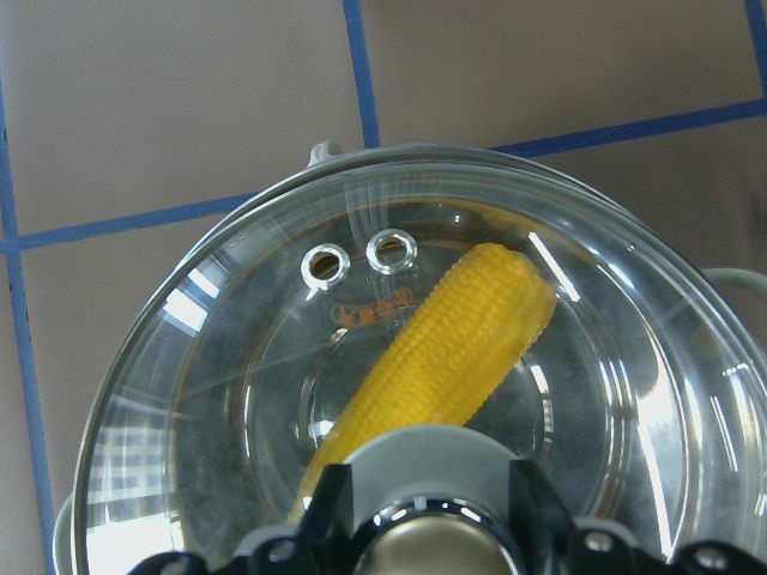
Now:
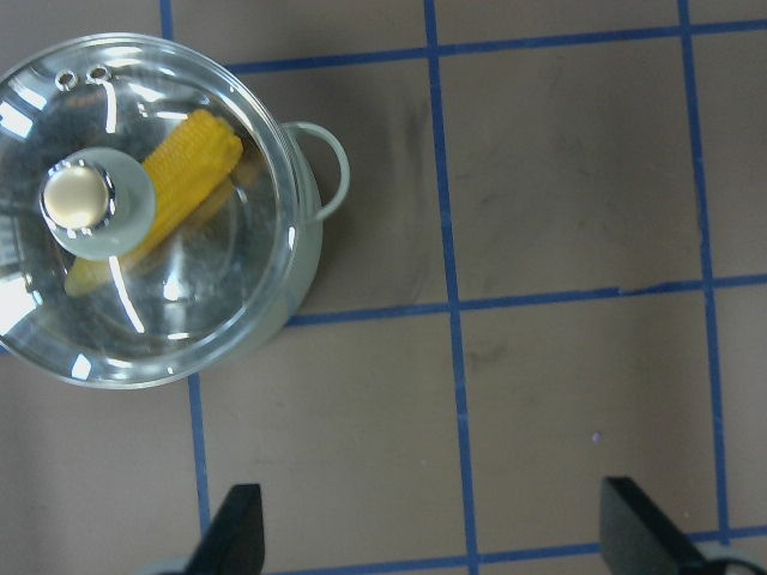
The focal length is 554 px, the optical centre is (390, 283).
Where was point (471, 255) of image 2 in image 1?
out of view
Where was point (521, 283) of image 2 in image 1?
out of view
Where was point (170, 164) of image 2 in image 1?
[457, 346]
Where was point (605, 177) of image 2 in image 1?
out of view
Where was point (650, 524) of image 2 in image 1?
on the gripper
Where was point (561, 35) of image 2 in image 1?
out of view
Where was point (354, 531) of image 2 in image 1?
out of view
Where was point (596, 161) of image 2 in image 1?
out of view
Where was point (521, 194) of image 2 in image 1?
out of view
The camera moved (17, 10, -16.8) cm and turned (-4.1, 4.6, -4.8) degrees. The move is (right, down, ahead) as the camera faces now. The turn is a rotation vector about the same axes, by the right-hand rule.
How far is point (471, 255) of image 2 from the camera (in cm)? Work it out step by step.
In image 1: out of view, so can't triangulate
Depth ≈ 50.2 cm
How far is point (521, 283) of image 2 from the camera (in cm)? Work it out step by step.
In image 1: out of view, so can't triangulate
Depth ≈ 50.3 cm
